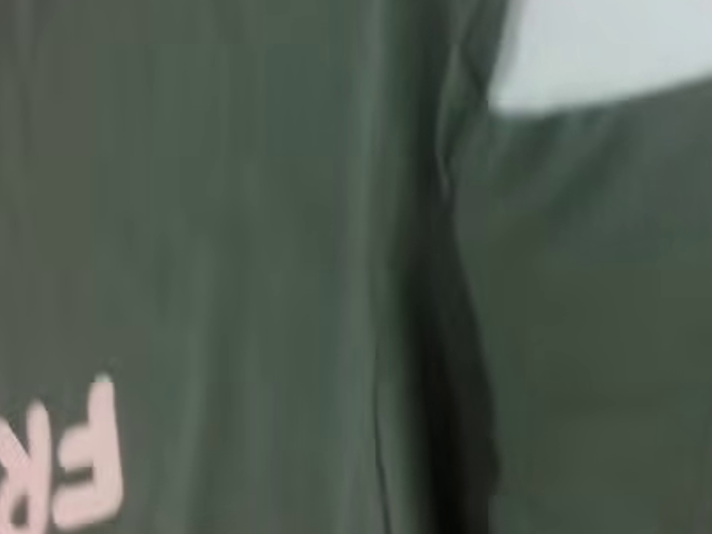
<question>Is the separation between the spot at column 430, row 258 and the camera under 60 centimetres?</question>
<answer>yes</answer>
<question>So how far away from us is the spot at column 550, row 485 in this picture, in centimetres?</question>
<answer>26.4</answer>
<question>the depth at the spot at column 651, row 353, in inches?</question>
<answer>10.0</answer>
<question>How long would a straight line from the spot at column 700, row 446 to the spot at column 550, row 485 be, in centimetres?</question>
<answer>4.0</answer>
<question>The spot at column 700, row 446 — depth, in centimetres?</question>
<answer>24.2</answer>
